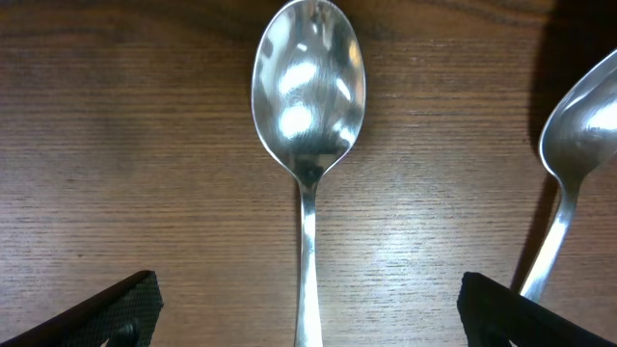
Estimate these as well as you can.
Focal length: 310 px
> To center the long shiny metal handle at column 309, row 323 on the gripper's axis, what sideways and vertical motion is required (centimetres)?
Right: 0.2 centimetres and down: 6.7 centimetres.
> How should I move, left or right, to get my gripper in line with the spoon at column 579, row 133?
Right.
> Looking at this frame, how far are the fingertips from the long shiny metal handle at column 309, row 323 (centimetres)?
Approx. 7.9 centimetres.
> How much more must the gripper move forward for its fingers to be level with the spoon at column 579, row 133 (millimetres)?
Approx. 43 millimetres.
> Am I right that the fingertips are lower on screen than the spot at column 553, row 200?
Yes.
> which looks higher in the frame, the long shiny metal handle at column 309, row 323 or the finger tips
The finger tips.
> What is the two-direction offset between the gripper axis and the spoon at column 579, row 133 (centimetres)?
Right: 10.5 centimetres and up: 3.5 centimetres.
